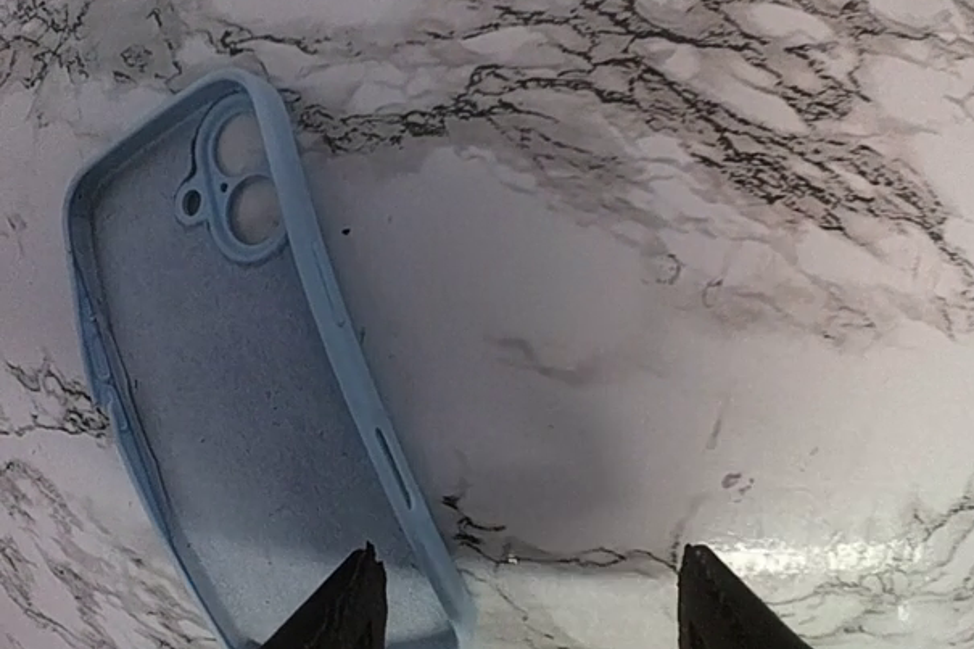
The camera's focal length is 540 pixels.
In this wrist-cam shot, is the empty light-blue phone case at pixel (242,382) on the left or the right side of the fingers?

left

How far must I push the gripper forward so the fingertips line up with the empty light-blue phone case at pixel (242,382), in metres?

0.036 m

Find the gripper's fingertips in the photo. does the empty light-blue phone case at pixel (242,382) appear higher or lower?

higher

